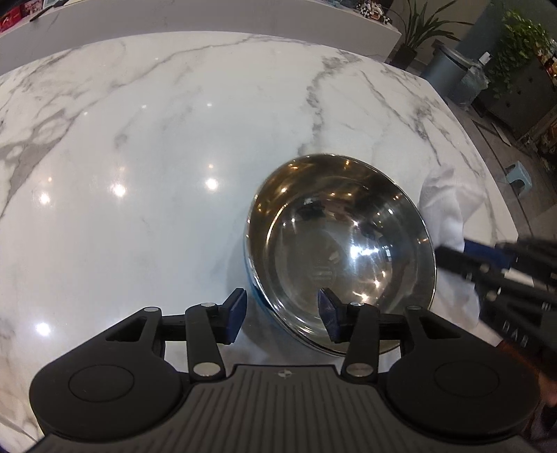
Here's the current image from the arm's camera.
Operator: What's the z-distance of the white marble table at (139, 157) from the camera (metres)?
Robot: About 0.232 metres.
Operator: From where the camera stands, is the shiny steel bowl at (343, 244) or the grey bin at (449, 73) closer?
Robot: The shiny steel bowl.
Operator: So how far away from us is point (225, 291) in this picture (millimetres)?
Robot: About 204 millimetres.
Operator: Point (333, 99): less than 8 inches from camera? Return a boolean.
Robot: False
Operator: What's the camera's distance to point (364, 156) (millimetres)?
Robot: About 317 millimetres.
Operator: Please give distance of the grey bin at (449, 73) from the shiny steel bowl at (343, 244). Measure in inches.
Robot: About 70.6 inches.
